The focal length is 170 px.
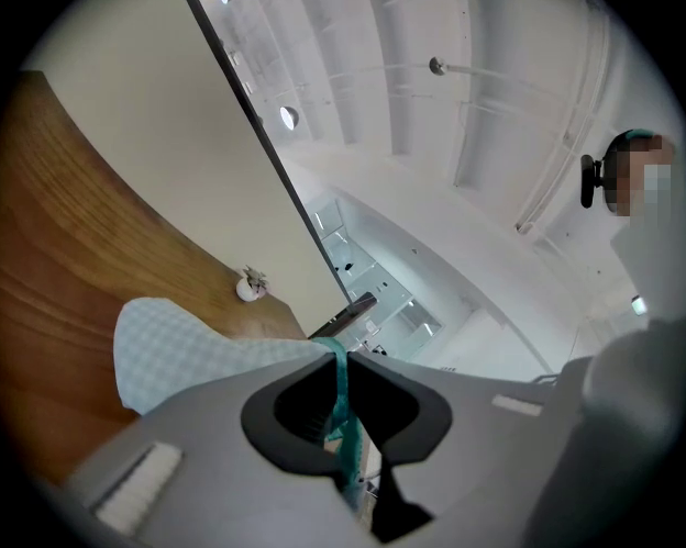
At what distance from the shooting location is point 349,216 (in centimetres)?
409.9

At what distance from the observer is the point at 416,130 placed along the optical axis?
222.4 cm

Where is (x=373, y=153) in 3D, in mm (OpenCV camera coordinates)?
(639, -2549, 3012)

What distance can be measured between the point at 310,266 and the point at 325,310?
0.459m

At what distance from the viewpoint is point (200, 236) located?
1.016 ft

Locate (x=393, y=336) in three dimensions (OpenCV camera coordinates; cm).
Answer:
(110.3, 138.6, 345.8)

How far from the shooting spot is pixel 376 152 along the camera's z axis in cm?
299.6

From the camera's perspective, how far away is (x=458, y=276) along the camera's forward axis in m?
1.703

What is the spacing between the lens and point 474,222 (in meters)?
1.835

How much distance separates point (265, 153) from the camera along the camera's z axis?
0.285m

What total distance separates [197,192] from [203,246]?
0.134 m

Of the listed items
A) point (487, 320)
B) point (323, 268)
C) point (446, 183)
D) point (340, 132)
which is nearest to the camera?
point (323, 268)

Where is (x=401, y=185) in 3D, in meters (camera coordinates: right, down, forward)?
(0.955, -1.447, 2.423)

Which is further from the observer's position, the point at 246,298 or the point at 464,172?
the point at 464,172

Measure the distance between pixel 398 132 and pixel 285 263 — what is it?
3485 mm

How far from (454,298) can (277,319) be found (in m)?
3.607

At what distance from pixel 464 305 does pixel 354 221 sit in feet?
10.607

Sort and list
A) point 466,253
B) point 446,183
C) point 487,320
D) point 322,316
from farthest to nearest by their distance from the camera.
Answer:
point 446,183
point 487,320
point 466,253
point 322,316

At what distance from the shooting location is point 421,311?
339.3cm

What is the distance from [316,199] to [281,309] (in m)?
3.190

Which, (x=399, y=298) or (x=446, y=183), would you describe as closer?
(x=446, y=183)

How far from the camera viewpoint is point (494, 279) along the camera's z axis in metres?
1.504

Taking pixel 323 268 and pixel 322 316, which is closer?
pixel 323 268
